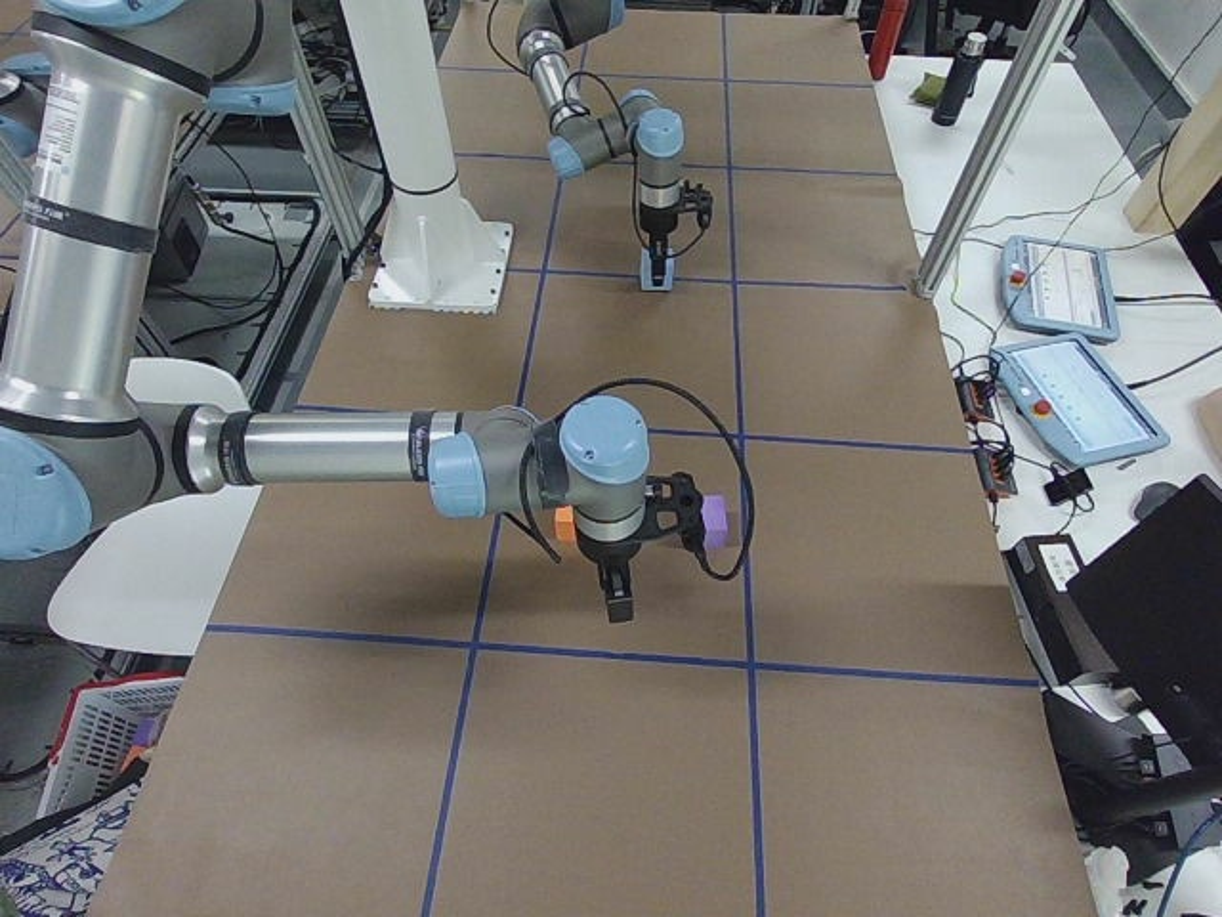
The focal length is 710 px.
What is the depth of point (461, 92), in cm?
187.8
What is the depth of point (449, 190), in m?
1.291
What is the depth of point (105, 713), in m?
1.648
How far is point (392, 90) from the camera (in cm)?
111.3
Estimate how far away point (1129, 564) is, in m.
0.896
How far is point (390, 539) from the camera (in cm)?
111.7
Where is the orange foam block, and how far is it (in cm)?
(566, 533), 109.9 cm
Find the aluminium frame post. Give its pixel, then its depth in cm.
(1047, 35), 102.0 cm
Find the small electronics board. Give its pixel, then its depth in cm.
(991, 446), 130.0 cm
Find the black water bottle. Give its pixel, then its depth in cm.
(961, 83), 191.2 cm
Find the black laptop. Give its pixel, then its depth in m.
(1154, 600), 0.865 m
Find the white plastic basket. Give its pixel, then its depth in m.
(94, 736), 1.609 m
